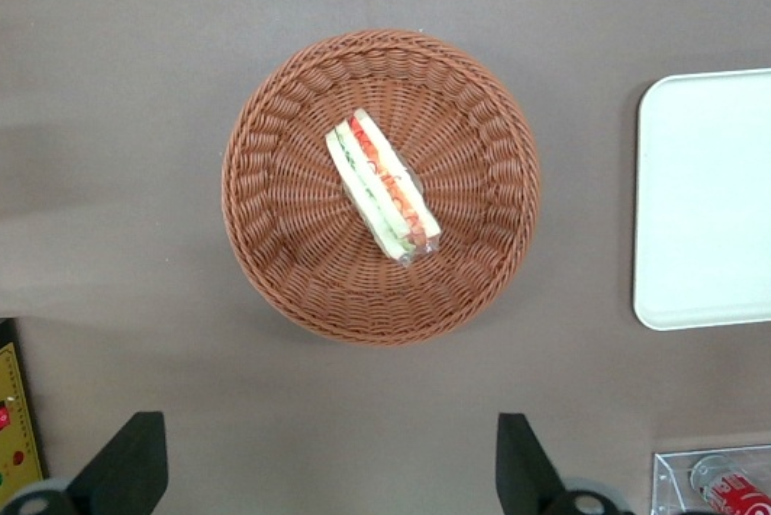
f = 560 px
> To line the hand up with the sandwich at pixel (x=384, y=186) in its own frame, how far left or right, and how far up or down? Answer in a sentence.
The gripper should go 2.0 cm to the right and 4.6 cm up.
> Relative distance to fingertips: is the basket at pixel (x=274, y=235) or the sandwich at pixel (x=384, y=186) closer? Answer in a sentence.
Go with the sandwich.
